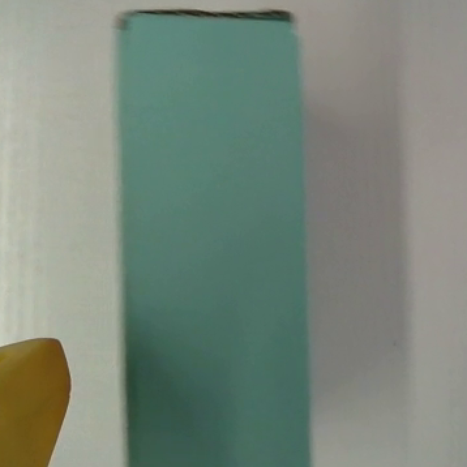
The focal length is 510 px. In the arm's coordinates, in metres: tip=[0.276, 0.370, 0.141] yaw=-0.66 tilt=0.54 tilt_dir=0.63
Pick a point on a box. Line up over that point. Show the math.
Box: at (213, 248)
Spot straight below the gripper: (255, 271)
Error right in the picture: about -0.017 m
Error up in the picture: about 0.020 m
Picture right, in the arm's axes = (cos(yaw), sin(yaw)) = (cos(-0.66), sin(-0.66)) = (0.790, -0.613)
Picture up, in the arm's axes = (-sin(yaw), cos(yaw)) = (0.613, 0.790)
Move = error right * picture right + error up * picture up = -0.017 * (0.790, -0.613) + 0.020 * (0.613, 0.790) = (-0.001, 0.026) m
Goal = tip + move = (0.276, 0.370) + (-0.001, 0.026) = (0.275, 0.396) m
Distance to move = sqrt((-0.001)^2 + 0.026^2) = 0.026 m
Lined up before moving (within 0.02 m)? 0.026 >= 0.02, so no
